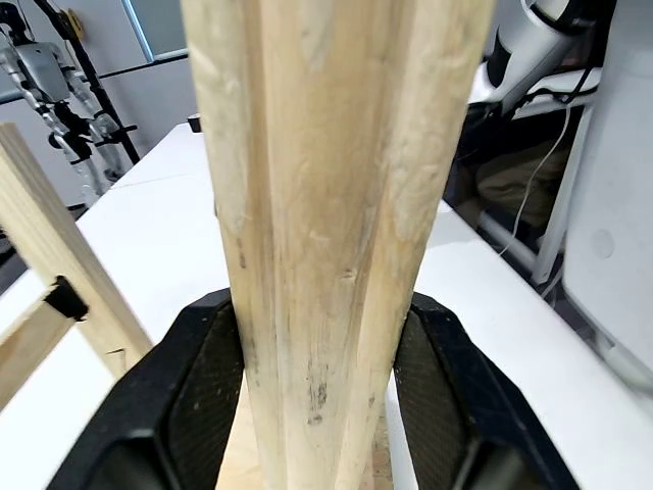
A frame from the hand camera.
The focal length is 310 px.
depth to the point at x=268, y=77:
0.05 m
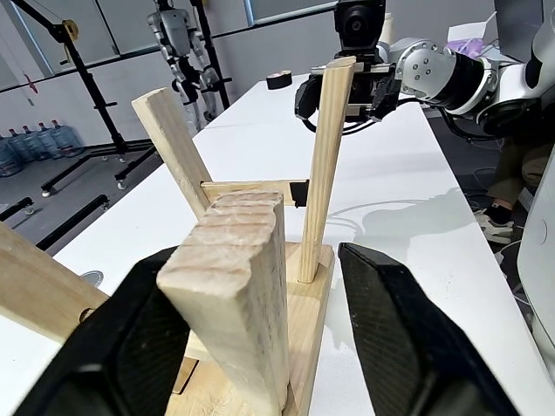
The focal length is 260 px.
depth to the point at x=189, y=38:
2.05 m
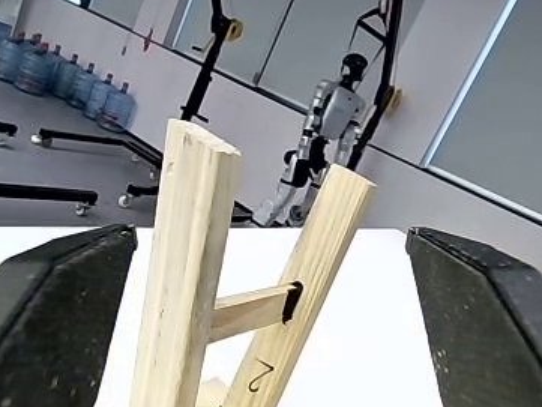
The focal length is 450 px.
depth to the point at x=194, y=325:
0.21 m
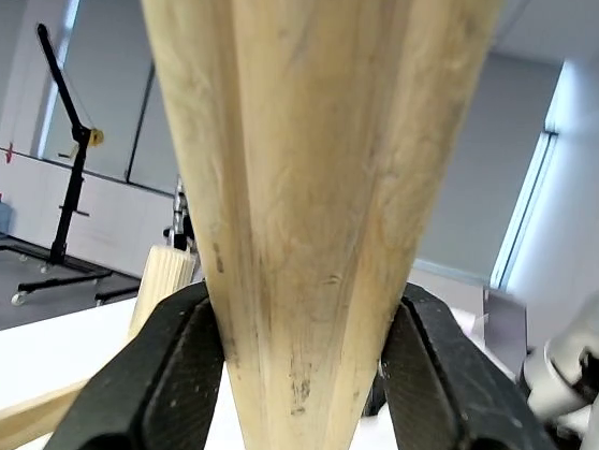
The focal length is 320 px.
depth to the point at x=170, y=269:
0.28 m
